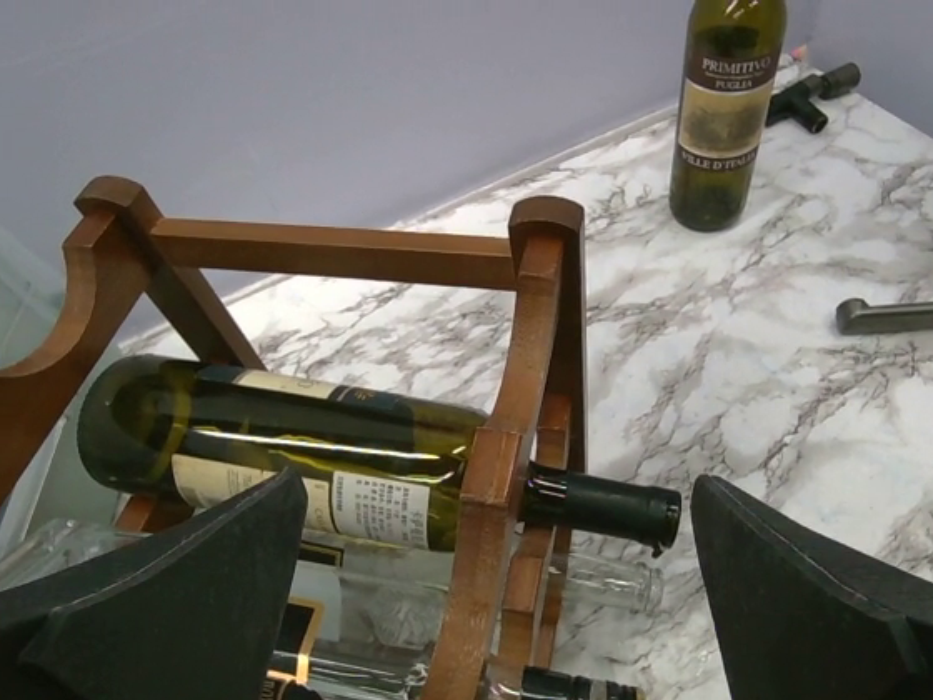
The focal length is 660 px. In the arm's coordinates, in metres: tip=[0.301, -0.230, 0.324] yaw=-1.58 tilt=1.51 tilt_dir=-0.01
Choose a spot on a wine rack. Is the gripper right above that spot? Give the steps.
Wine rack: pixel (127, 250)
Going straight down, the gripper lands at: (537, 670)
Offset right in the picture ≈ -0.186 m
Offset up in the picture ≈ 0.167 m
Picture right, in the arm's axes = (cos(yaw), sin(yaw)) = (cos(-1.58), sin(-1.58)) = (-0.009, -1.000)
Picture up, in the arm's axes = (-sin(yaw), cos(yaw)) = (1.000, -0.009)
Move = offset right · picture right + offset up · picture up = -0.186 · (-0.009, -1.000) + 0.167 · (1.000, -0.009) = (0.169, 0.184) m
Goal = tip + move = (0.301, -0.230) + (0.169, 0.184) = (0.470, -0.046) m
Length of the move = √(0.169² + 0.184²) = 0.250 m
Lined up (within 0.02 m)? 0.250 ≥ 0.02, so no
